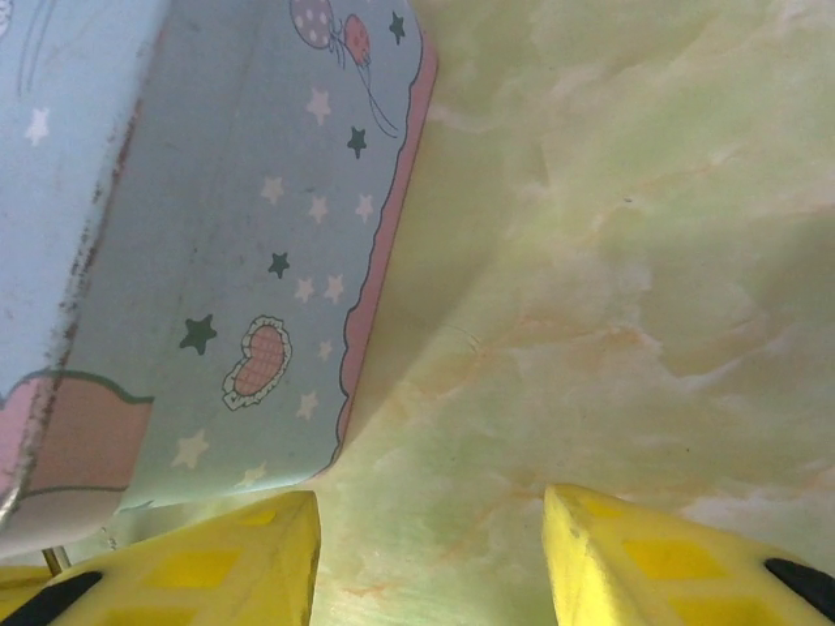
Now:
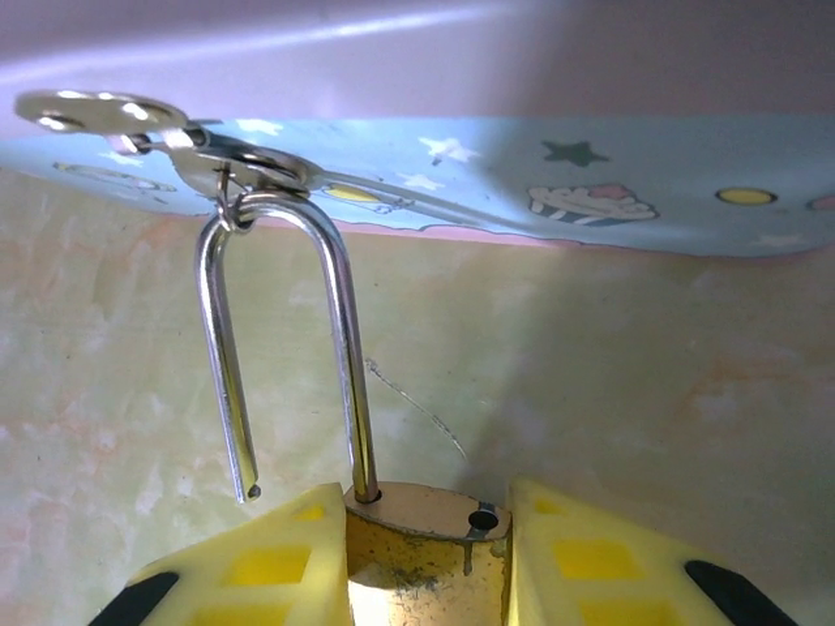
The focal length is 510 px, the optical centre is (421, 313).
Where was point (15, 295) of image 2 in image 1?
out of view
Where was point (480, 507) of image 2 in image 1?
out of view
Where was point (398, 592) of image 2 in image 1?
out of view
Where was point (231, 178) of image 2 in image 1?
out of view
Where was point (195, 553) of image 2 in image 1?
on the gripper
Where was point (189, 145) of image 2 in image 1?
out of view
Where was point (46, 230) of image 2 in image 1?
out of view
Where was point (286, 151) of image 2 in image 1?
out of view
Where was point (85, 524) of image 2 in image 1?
out of view
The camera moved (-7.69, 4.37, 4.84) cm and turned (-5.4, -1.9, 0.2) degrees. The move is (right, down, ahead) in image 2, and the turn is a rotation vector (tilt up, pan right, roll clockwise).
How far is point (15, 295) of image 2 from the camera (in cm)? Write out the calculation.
In image 1: out of view, so can't triangulate
Depth ~ 18.1 cm
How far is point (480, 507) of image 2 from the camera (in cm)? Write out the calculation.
In image 1: out of view, so can't triangulate
Depth ~ 8.8 cm
